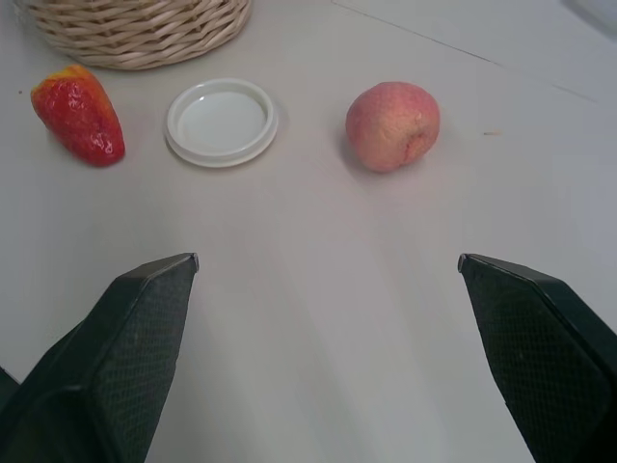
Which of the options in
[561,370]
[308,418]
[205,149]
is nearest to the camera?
[561,370]

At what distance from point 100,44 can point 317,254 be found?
0.240 meters

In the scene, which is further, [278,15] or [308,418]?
[278,15]

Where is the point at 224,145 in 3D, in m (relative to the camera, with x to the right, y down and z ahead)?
(-0.059, -0.064, 0.283)

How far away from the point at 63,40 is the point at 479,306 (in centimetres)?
35.7

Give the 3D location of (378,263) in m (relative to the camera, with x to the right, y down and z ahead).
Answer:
(0.047, 0.020, 0.240)

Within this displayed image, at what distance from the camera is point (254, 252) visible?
9.65 inches

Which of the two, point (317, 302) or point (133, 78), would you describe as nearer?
point (317, 302)

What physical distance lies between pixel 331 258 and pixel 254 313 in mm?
59

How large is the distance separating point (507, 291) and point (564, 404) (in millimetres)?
23

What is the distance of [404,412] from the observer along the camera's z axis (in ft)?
0.636

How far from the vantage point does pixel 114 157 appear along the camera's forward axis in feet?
0.891

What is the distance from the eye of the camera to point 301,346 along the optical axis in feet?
0.704

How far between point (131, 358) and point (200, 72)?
31.0cm

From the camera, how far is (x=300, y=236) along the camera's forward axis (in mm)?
251

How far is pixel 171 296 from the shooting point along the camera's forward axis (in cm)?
8.4

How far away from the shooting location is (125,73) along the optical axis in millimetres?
321

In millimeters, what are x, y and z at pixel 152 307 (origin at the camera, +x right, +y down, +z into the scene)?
(-29, 15, 73)

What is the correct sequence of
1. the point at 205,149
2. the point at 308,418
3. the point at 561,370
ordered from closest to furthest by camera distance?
the point at 561,370 → the point at 308,418 → the point at 205,149

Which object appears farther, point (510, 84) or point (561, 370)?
point (510, 84)

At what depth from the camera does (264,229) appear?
0.254m

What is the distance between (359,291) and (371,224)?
0.049m

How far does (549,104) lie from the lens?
31.1 centimetres
